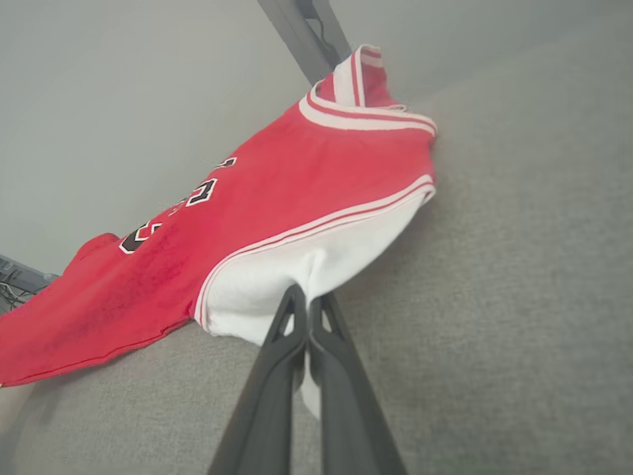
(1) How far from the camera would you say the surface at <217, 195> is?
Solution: Approx. 214 mm
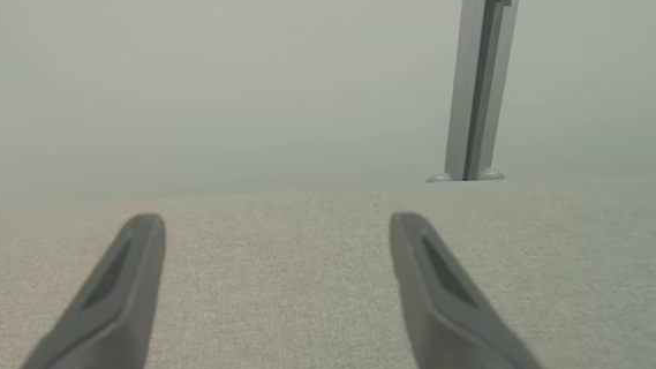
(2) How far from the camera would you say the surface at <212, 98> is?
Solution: Approx. 718 mm
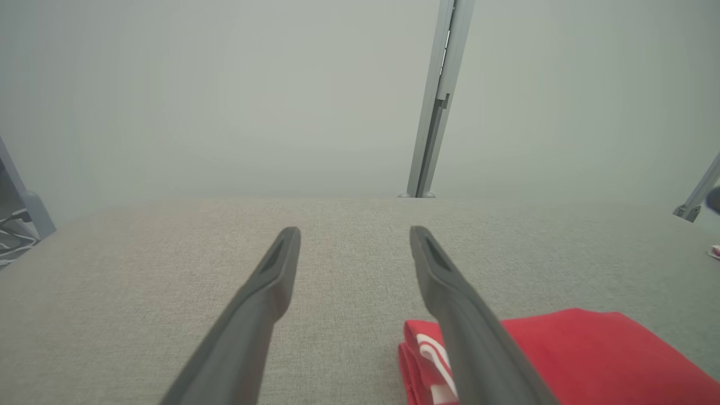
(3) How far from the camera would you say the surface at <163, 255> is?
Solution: Approx. 279 mm
